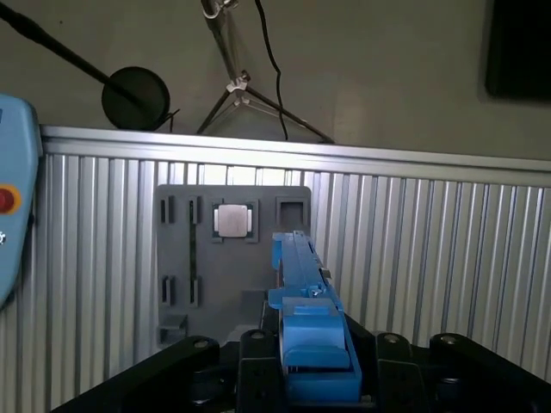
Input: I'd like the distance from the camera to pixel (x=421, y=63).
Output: 1271 mm
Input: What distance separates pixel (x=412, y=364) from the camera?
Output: 86 mm
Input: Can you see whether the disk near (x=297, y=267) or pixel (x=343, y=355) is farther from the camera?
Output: the disk near (x=297, y=267)
